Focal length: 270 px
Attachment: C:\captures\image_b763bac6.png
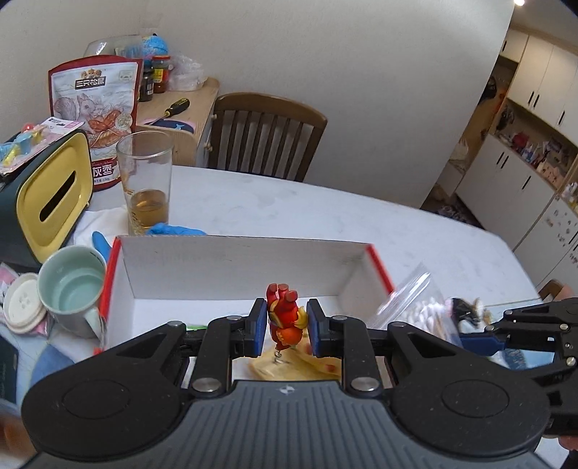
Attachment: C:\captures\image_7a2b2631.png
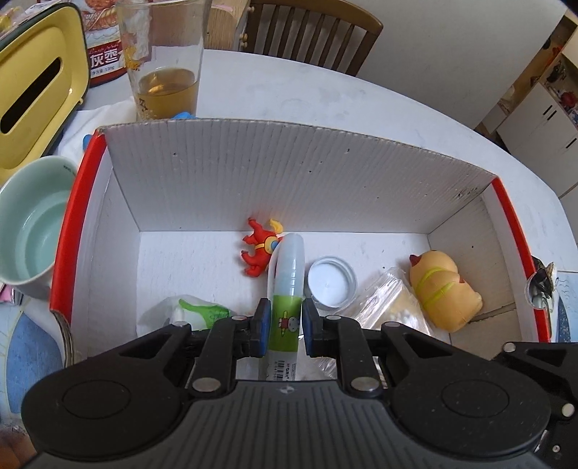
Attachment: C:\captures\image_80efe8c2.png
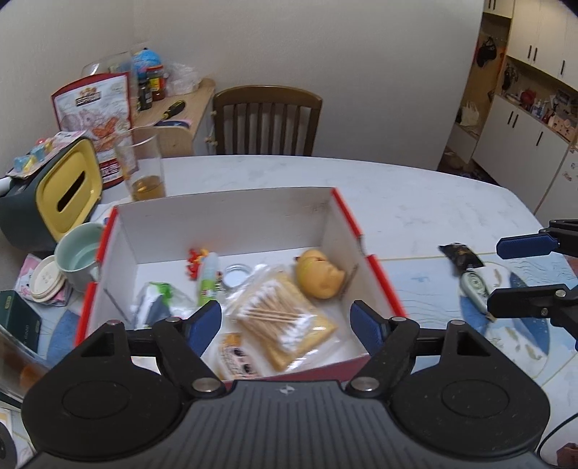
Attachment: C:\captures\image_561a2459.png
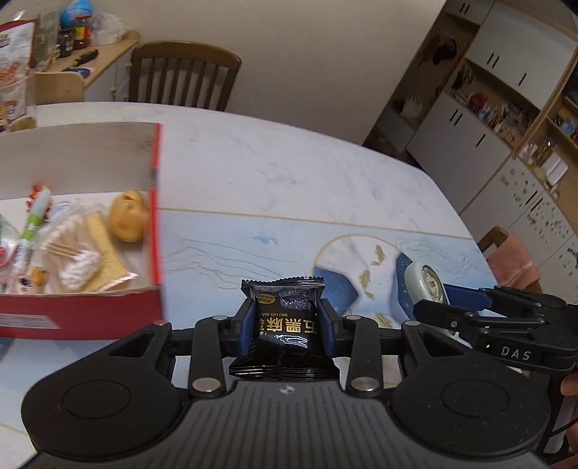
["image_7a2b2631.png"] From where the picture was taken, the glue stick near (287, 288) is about 6.6 inches away.
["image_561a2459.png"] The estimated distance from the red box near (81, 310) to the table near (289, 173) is 15.7 inches.
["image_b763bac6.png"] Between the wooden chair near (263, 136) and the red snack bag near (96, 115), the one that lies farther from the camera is the wooden chair.
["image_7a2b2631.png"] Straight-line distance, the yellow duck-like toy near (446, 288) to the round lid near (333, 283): 3.6 inches.
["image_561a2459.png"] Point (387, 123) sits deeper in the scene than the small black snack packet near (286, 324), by 104.1 inches.
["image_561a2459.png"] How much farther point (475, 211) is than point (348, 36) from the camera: 33.9 inches.
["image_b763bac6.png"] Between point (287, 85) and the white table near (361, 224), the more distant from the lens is point (287, 85).
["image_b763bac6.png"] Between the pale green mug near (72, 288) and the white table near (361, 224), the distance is 19.7 inches.
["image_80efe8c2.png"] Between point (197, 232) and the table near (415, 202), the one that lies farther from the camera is the table near (415, 202).
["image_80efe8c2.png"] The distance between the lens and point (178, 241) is 13.4 inches.
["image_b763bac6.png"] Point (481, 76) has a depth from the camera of 36.8 inches.
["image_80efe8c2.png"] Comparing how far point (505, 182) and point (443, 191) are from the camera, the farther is point (505, 182).
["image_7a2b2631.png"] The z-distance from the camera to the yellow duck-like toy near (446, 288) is 7.1 inches.
